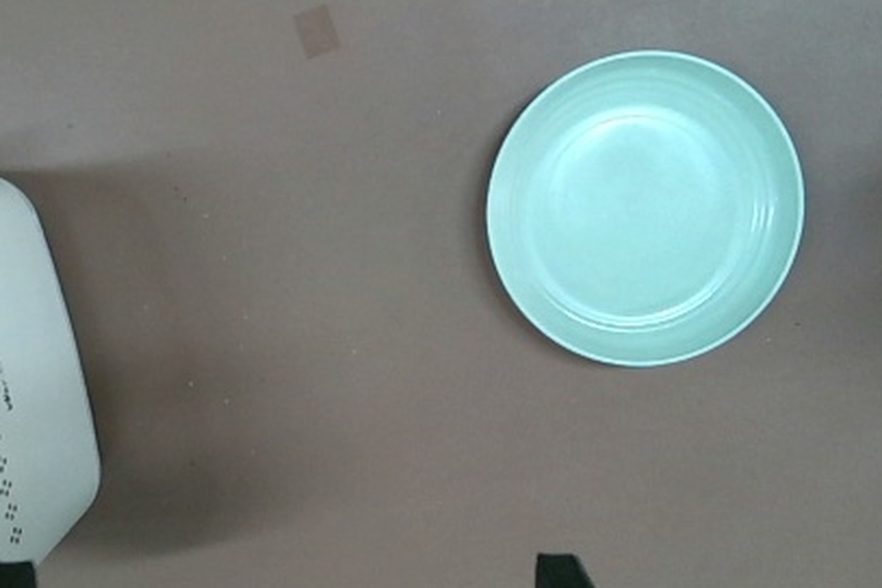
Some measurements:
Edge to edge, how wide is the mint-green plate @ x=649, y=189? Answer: Around 20 cm across.
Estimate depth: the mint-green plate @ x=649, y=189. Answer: Estimated at 55 cm.
